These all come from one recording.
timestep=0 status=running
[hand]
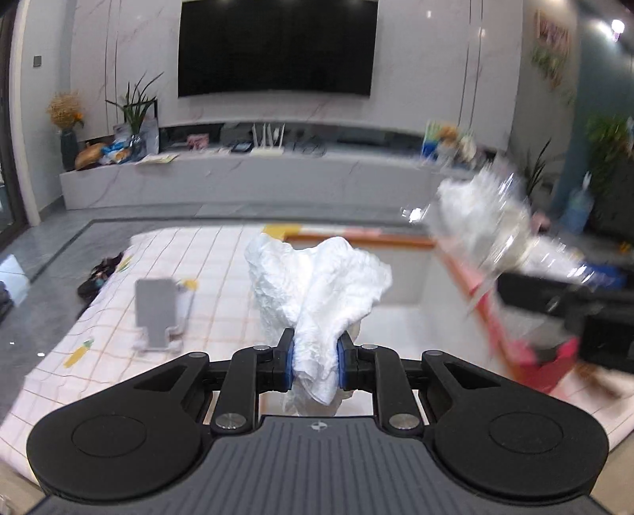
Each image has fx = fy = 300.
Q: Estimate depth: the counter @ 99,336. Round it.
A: 1 foot
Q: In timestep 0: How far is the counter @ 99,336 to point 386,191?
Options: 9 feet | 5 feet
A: 5 feet
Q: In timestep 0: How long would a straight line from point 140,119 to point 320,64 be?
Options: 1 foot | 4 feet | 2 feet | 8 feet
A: 4 feet
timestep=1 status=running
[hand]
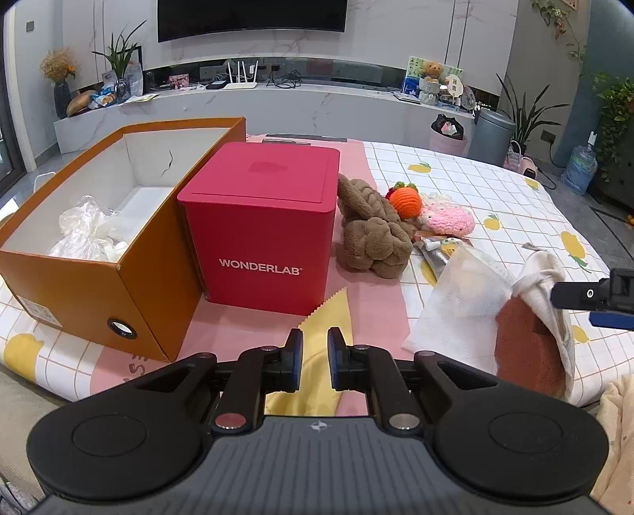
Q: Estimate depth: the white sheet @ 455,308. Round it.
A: 1 foot
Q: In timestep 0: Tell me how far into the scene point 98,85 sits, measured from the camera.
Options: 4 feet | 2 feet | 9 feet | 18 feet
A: 4 feet
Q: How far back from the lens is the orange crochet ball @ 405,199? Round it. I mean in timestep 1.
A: 1 foot
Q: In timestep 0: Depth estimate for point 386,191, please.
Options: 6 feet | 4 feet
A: 6 feet
